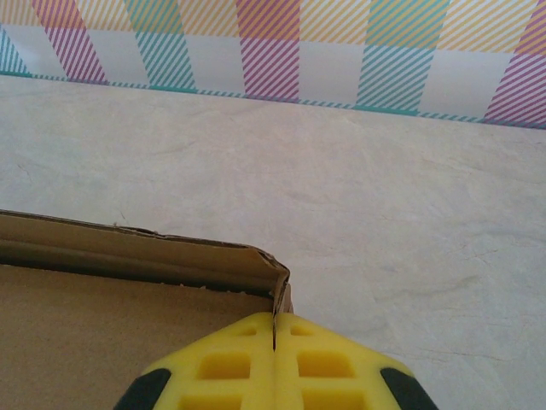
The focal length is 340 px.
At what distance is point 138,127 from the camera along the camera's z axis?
1.555 feet

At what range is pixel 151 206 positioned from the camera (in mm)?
369

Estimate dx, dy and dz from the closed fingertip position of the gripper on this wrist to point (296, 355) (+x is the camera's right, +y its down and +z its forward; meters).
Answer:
(0.004, -0.004, -0.023)

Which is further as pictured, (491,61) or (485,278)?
(491,61)

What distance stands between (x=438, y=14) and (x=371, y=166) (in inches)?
7.74

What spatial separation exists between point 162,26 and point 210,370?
0.543 meters

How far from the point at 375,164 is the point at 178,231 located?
0.777ft

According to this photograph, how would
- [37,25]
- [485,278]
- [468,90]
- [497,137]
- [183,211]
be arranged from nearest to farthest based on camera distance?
1. [485,278]
2. [183,211]
3. [497,137]
4. [468,90]
5. [37,25]

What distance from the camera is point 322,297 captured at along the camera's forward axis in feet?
0.936

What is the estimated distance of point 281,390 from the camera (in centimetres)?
5.7

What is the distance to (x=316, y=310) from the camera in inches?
10.94

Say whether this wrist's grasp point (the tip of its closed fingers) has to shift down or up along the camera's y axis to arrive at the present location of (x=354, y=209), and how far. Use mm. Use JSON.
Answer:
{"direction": "up", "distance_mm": 31}

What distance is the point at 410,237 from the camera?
1.058 ft

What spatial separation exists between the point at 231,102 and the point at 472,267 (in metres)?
0.382

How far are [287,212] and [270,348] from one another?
11.11 inches

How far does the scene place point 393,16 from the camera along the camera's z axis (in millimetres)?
406

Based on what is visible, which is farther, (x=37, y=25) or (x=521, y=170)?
(x=37, y=25)

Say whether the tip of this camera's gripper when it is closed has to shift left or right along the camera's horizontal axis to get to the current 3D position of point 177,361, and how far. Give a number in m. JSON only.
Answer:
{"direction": "left", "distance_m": 0.020}

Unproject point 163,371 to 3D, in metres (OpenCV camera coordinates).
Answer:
(-0.020, 0.032, 0.064)

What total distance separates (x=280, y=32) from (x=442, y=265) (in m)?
0.359

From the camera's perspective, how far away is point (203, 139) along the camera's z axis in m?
0.447

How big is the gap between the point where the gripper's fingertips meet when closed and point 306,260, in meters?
0.222

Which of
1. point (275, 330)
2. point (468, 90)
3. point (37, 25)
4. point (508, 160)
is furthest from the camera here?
point (37, 25)

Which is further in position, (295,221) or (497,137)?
(497,137)

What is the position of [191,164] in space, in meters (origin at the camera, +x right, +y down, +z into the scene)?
(-0.095, -0.051, 0.413)

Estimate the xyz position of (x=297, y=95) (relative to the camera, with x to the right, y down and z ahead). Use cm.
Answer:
(4.4, -17.1, 51.5)

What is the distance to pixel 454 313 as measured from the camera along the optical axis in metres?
0.269
